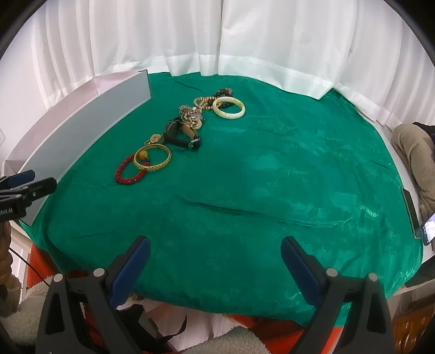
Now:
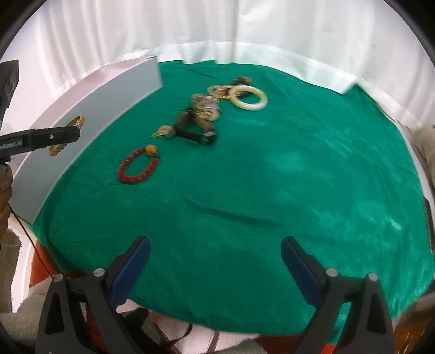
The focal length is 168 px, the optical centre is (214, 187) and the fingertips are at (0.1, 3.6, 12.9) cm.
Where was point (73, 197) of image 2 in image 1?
[73, 198]
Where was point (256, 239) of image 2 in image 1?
[237, 226]
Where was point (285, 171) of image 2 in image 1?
[262, 170]
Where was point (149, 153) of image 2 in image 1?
[142, 158]
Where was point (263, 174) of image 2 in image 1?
[242, 173]
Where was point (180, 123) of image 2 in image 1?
[169, 132]
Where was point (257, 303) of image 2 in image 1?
[243, 282]
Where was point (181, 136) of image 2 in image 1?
[169, 143]
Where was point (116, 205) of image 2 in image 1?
[114, 203]
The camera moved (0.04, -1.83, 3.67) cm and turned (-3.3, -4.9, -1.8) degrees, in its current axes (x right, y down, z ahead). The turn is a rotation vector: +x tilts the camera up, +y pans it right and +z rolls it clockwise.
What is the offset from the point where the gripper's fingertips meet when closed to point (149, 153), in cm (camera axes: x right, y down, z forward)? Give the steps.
Match in image 1: (142, 158)
Lens distortion: too large to triangulate
Estimated depth ≈ 24.8 cm
Right of the camera ≈ -10.3 cm
Down from the camera ≈ -5.5 cm
Offset = (right, down, depth) - fingertips = (-10.3, -5.5, 24.8) - (0.1, 3.6, 12.9) = (-10.4, -9.1, 11.9) cm
Between the fingers? no
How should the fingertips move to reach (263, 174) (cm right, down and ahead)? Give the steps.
Match in image 1: (242, 173)
Lens distortion: small
Without the rotation = (242, 173) rotated by (3.3, 4.9, 1.8) degrees = (258, 164)
Disparity in y = 164 - 174 = -10 px
Pixels from centre = 164 - 187 = -23 px
Depth = (focal length × move down - pixels from centre × move ahead) / disparity = (168 × (-1.83) - (-23) × 3.67) / (-10) = (-307.44 - (-84.41)) / (-10) = -223.03 / (-10) = 22.3 cm
Right of the camera ≈ 6.8 cm
Down from the camera ≈ -1.9 cm
Offset = (right, down, depth) - fingertips = (6.8, -1.9, 22.3) - (0.1, 3.6, 12.9) = (6.7, -5.5, 9.4) cm
Between the fingers? no
